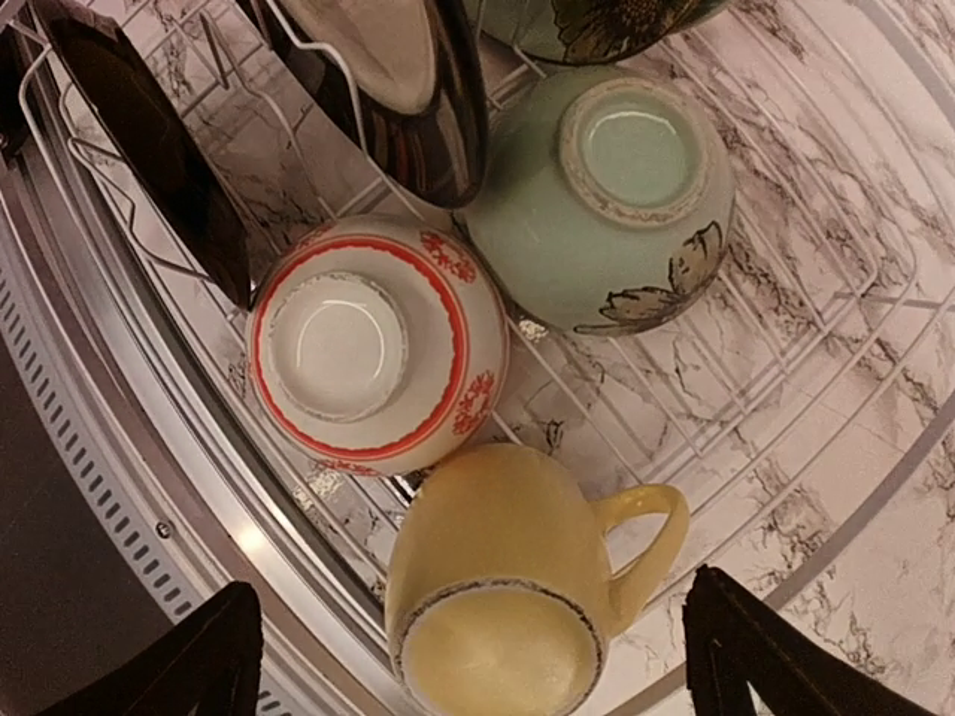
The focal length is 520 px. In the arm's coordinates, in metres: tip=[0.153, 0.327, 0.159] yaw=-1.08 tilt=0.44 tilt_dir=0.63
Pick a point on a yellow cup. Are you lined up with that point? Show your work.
Yellow cup: pixel (500, 597)
Where the gripper would land: (478, 554)
Error right in the image ≈ 0.007 m
Error up in the image ≈ -0.007 m
Image right, in the arm's axes = (cos(yaw), sin(yaw)) = (cos(-1.08), sin(-1.08)) = (0.471, -0.882)
Image up, in the arm's axes = (-sin(yaw), cos(yaw)) = (0.882, 0.471)
Move = error right * image right + error up * image up = 0.007 * (0.471, -0.882) + (-0.007) * (0.882, 0.471) = (-0.003, -0.009) m
Target = tip + move = (0.153, 0.327) + (-0.003, -0.009) = (0.150, 0.318) m
Distance to move = sqrt((-0.003)^2 + (-0.009)^2) = 0.009 m
Lined up (within 0.02 m)? 0.009 < 0.02, so yes
